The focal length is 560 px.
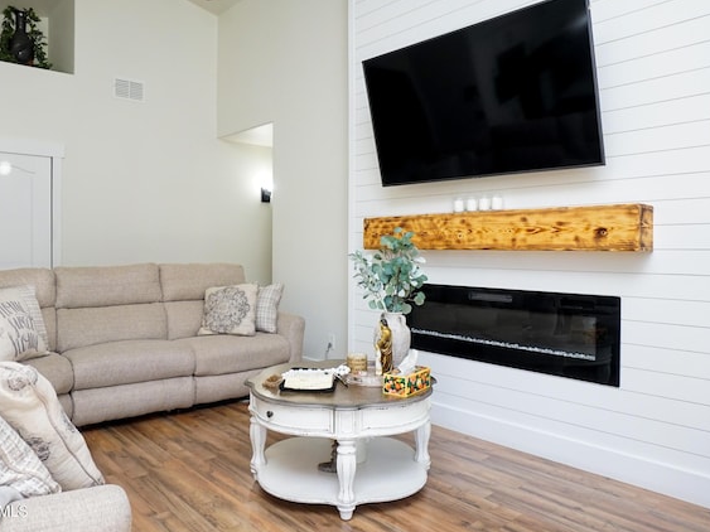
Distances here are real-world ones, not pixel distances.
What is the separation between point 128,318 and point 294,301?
1434mm

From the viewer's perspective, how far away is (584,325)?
9.46 feet

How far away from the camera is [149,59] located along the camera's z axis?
5448mm

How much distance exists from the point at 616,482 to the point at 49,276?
11.7ft

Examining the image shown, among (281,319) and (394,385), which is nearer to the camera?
(394,385)

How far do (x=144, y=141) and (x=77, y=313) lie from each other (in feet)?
7.46

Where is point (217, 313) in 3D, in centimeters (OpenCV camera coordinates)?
(-101, 35, 412)

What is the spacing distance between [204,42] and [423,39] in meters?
3.09

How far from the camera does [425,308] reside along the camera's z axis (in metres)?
3.68

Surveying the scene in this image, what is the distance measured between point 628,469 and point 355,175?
250 centimetres

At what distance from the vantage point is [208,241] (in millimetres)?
5846

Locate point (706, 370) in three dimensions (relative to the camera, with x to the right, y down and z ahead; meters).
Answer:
(1.51, 0.45, 2.47)

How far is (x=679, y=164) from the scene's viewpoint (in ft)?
8.34

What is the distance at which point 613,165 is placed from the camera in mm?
2766

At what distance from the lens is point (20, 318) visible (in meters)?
3.21

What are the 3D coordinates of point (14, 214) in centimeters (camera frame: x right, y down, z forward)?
(-293, -44, 478)

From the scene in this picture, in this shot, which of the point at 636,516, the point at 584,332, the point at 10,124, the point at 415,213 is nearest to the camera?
the point at 636,516

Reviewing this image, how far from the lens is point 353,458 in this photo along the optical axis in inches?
89.5

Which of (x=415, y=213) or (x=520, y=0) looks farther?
(x=415, y=213)

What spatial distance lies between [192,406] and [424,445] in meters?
1.81

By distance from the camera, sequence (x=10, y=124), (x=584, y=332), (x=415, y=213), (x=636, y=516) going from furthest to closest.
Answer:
(x=10, y=124) → (x=415, y=213) → (x=584, y=332) → (x=636, y=516)

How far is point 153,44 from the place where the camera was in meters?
5.46

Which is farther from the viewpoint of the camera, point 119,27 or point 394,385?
point 119,27
